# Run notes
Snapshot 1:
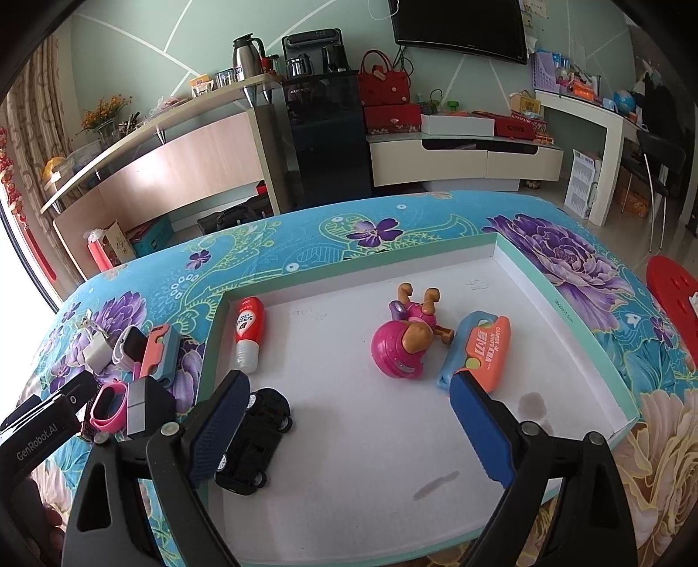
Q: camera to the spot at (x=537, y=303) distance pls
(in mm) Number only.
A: 202
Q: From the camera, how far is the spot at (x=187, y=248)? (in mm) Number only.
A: 367
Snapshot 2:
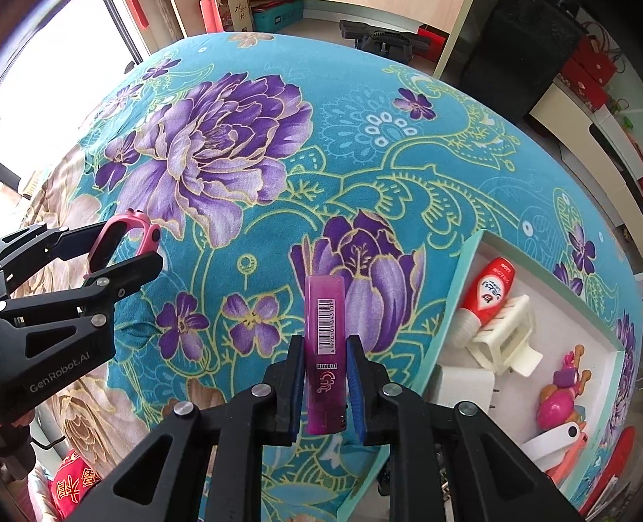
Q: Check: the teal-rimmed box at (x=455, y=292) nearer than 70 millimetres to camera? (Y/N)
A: N.
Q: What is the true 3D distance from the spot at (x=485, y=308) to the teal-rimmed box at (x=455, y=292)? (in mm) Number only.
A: 26
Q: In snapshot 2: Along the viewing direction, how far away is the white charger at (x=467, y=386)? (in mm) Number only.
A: 117
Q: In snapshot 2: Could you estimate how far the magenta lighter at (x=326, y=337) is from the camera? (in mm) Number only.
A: 110
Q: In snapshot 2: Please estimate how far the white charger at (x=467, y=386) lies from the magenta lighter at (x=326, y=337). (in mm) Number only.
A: 93
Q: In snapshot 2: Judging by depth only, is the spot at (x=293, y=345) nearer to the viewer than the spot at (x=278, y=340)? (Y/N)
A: Y.
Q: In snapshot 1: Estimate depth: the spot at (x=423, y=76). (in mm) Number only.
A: 1097
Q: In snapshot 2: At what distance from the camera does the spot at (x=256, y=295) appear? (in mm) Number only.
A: 159
